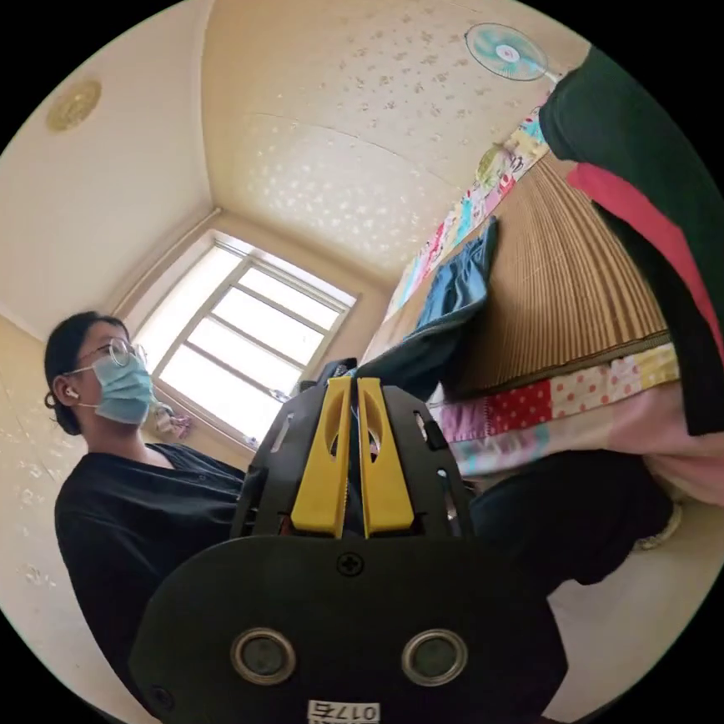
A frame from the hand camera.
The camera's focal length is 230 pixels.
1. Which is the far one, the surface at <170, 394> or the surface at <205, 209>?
The surface at <205, 209>
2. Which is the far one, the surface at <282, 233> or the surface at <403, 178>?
The surface at <282, 233>
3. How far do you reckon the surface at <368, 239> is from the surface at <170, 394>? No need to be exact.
2.5 m
